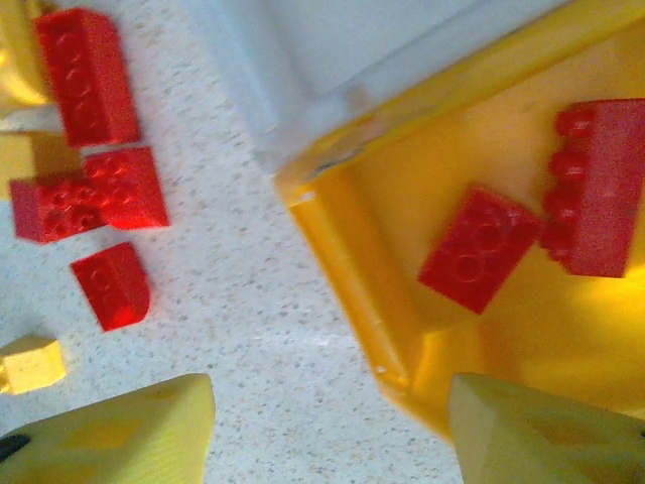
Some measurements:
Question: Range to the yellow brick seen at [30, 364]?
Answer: 28.3 centimeters

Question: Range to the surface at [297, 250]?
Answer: 21.8 centimeters

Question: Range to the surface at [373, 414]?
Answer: 23.6 centimeters

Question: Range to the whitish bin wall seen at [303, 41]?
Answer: 18.2 centimeters

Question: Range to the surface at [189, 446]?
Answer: 7.9 centimeters

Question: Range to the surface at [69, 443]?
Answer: 6.4 centimeters

